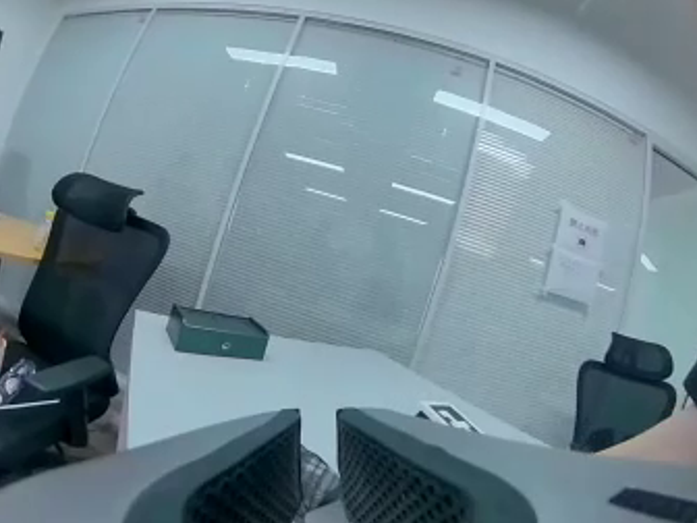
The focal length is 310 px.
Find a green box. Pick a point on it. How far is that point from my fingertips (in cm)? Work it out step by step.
Where the fingertips would meet: pixel (332, 402), depth ≈ 11.0 cm
Green box: pixel (193, 328), depth ≈ 68.1 cm
Forward = object depth − fingertip depth = 68.1 − 11.0 = 57.1 cm
Right of the fingertips ≈ -27.5 cm
Down from the fingertips ≈ 10.9 cm
Total distance = √(forward² + right² + down²) = √(57.1² + (-27.5)² + 10.9²) = 64.3 cm
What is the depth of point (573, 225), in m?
1.282
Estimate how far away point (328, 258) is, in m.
1.420
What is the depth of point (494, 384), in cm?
130.2
